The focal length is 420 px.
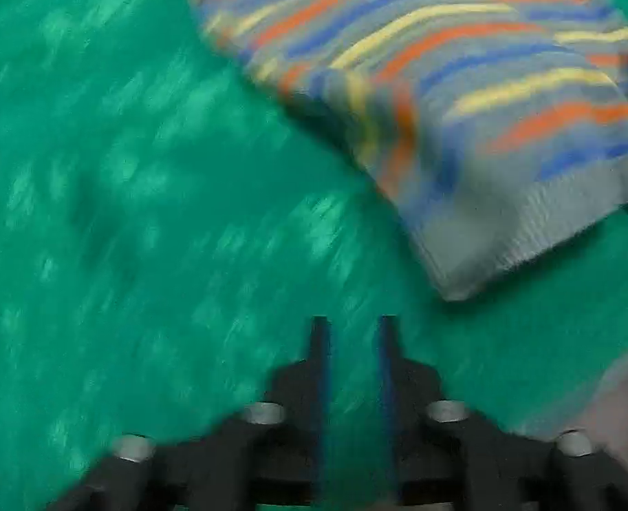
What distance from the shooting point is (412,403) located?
0.287 ft

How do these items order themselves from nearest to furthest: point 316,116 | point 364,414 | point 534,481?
point 534,481 < point 364,414 < point 316,116

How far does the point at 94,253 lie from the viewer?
0.731ft

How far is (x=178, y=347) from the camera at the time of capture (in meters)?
0.204

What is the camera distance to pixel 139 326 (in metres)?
0.208

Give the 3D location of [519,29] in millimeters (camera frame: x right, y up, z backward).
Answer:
(131, 144, -223)

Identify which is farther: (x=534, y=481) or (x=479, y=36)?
(x=479, y=36)

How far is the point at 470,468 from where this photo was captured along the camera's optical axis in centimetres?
6.4

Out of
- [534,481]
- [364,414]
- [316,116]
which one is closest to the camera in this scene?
[534,481]

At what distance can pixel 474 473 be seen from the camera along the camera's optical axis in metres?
0.063

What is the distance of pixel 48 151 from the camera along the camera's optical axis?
0.824 feet

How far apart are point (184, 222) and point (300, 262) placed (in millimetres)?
68

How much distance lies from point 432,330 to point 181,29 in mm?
278

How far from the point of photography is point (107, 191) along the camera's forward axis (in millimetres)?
236

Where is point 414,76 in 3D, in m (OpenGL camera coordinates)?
(0.053, 0.096, -0.211)

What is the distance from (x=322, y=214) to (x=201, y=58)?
0.153 metres

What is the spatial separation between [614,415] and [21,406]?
100.2 cm

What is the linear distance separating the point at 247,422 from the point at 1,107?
35.5 cm

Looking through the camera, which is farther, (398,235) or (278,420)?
(398,235)

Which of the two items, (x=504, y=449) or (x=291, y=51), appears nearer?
(x=504, y=449)

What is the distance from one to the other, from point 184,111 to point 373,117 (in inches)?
4.79

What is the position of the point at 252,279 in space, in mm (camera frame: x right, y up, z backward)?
(-31, -12, -214)

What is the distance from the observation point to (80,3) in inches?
12.45
